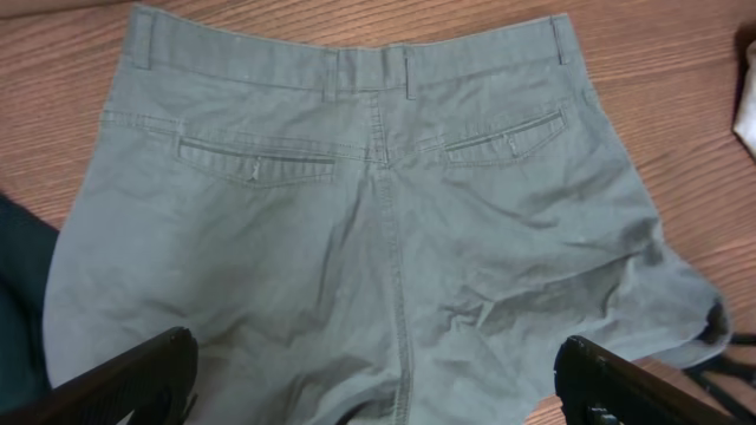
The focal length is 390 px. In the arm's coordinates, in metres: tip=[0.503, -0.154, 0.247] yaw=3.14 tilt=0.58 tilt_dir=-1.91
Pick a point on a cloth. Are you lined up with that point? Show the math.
Cloth: at (369, 210)
Where the gripper would land: (318, 274)
Offset right in the image ≈ 0.045 m
Offset up in the image ≈ 0.059 m
Image right, in the arm's axes = (cos(yaw), sin(yaw)) = (cos(3.14), sin(3.14)) = (-1.000, 0.002)
Image up, in the arm's axes = (-sin(yaw), cos(yaw)) = (-0.002, -1.000)
Move = offset right × image right + offset up × image up = 0.045 × (-1.000, 0.002) + 0.059 × (-0.002, -1.000) = (-0.045, -0.059) m
New position = tip + move = (0.503, -0.154) + (-0.045, -0.059) = (0.458, -0.213) m
Length of the move = √((-0.045)² + (-0.059)²) = 0.074 m
Lined up (within 0.02 m)? 0.074 ≥ 0.02, so no
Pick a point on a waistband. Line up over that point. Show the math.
Waistband: at (171, 41)
Where the gripper would land: (318, 274)
Offset right in the image ≈ -0.131 m
Offset up in the image ≈ 0.201 m
Image right, in the arm's axes = (cos(yaw), sin(yaw)) = (cos(3.14), sin(3.14)) = (-1.000, 0.002)
Image up, in the arm's axes = (-sin(yaw), cos(yaw)) = (-0.002, -1.000)
Move = offset right × image right + offset up × image up = -0.131 × (-1.000, 0.002) + 0.201 × (-0.002, -1.000) = (0.131, -0.201) m
New position = tip + move = (0.503, -0.154) + (0.131, -0.201) = (0.634, -0.355) m
Length of the move = √(0.131² + (-0.201)²) = 0.240 m
Lined up before the move (within 0.02 m)? 0.240 ≥ 0.02, so no
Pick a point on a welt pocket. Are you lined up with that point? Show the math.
Welt pocket: at (513, 142)
Where the gripper would land: (318, 274)
Offset right in the image ≈ 0.191 m
Offset up in the image ≈ 0.132 m
Image right, in the arm's axes = (cos(yaw), sin(yaw)) = (cos(3.14), sin(3.14)) = (-1.000, 0.002)
Image up, in the arm's axes = (-sin(yaw), cos(yaw)) = (-0.002, -1.000)
Move = offset right × image right + offset up × image up = 0.191 × (-1.000, 0.002) + 0.132 × (-0.002, -1.000) = (-0.191, -0.132) m
New position = tip + move = (0.503, -0.154) + (-0.191, -0.132) = (0.312, -0.286) m
Length of the move = √((-0.191)² + (-0.132)²) = 0.232 m
Lined up (within 0.02 m)? 0.232 ≥ 0.02, so no
